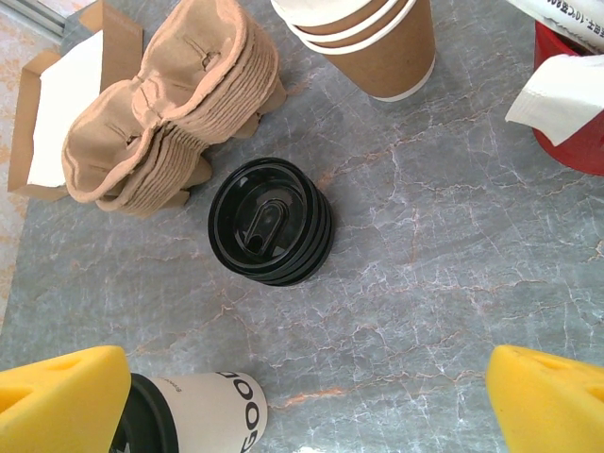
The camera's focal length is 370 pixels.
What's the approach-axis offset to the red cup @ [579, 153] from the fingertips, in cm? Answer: 12.8
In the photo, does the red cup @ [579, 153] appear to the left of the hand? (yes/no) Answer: No.
